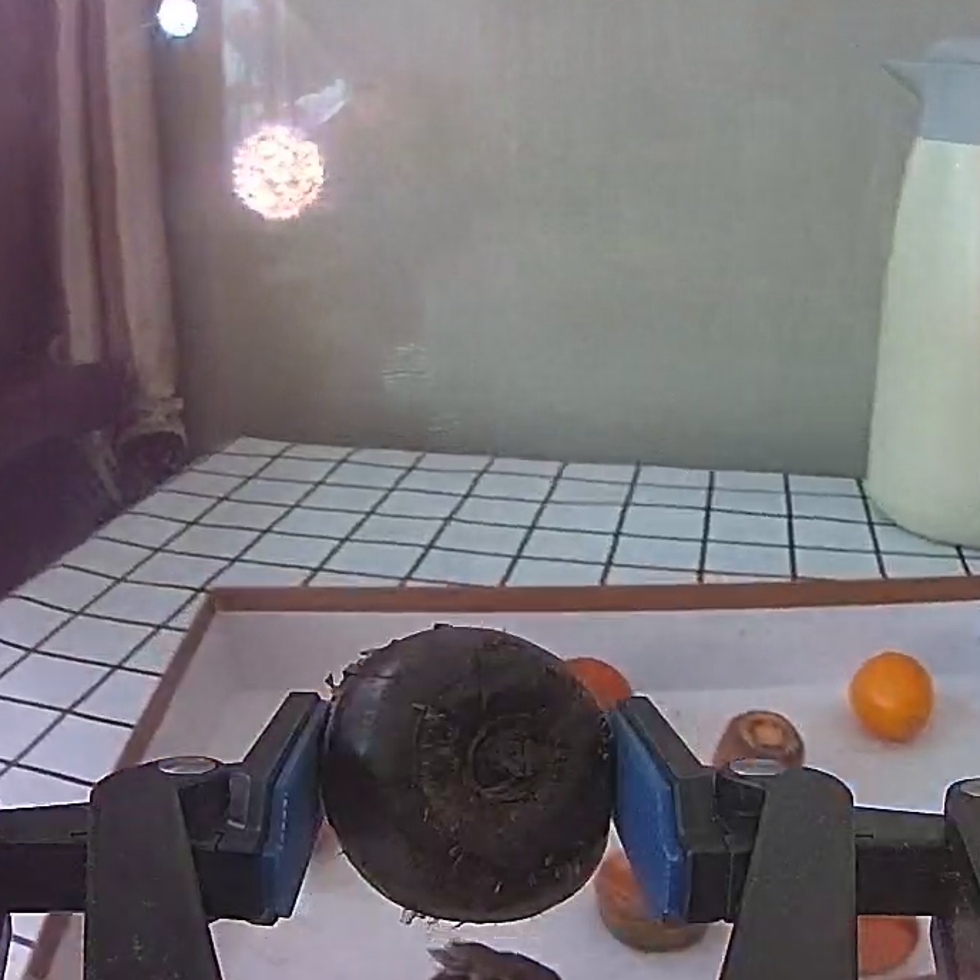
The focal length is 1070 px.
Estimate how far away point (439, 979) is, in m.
0.267
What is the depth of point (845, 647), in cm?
40.4
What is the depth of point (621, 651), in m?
0.408
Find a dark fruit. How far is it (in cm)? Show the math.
Location: (467, 762)
Edge pixels: (465, 628), (465, 920)
Size in pixels = 920 - 628 = 292 px
True size ≈ 3.7 cm
Distance from the camera = focal length * true size / size in pixels = 1070 * 3.7 / 292 = 13.6 cm
